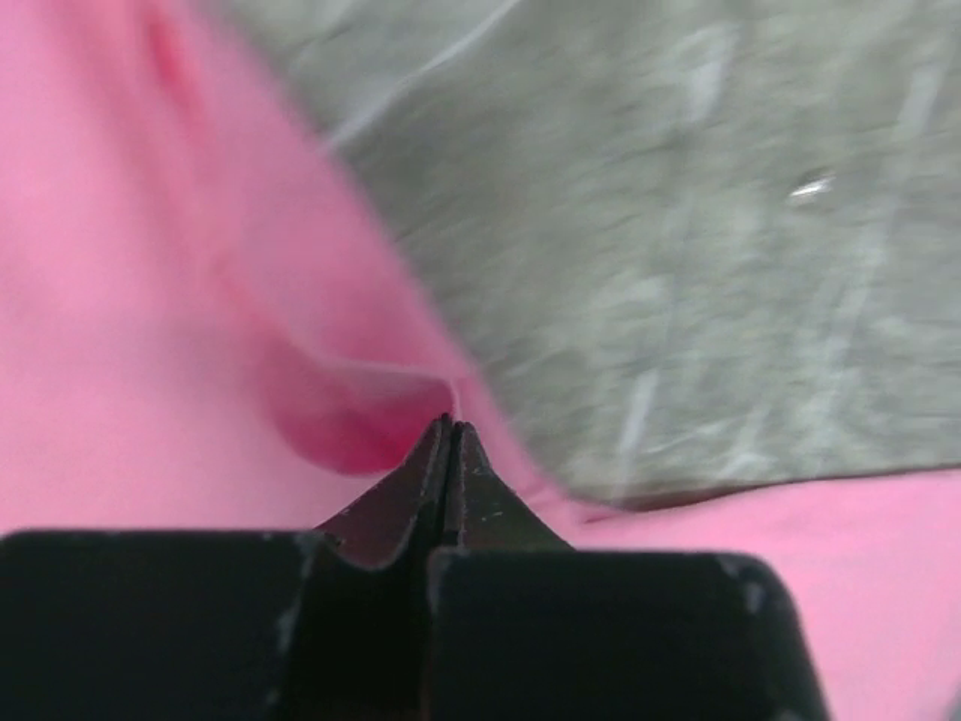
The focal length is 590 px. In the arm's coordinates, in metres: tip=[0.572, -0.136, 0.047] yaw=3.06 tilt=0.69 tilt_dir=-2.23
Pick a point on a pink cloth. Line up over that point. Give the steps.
Pink cloth: pixel (225, 353)
Where the gripper would land: (420, 397)
Error right in the image ≈ -0.051 m
Error up in the image ≈ 0.019 m
Image right, in the arm's axes = (cos(yaw), sin(yaw)) = (cos(3.06), sin(3.06)) = (-0.997, 0.082)
Image up, in the arm's axes = (-sin(yaw), cos(yaw)) = (-0.082, -0.997)
Move = error right * image right + error up * image up = -0.051 * (-0.997, 0.082) + 0.019 * (-0.082, -0.997) = (0.049, -0.023) m
New position = tip + move = (0.572, -0.136) + (0.049, -0.023) = (0.621, -0.159) m
Distance to move = sqrt(0.049^2 + (-0.023)^2) = 0.054 m
Lined up to begin with (within 0.02 m)? 0.054 >= 0.02, so no
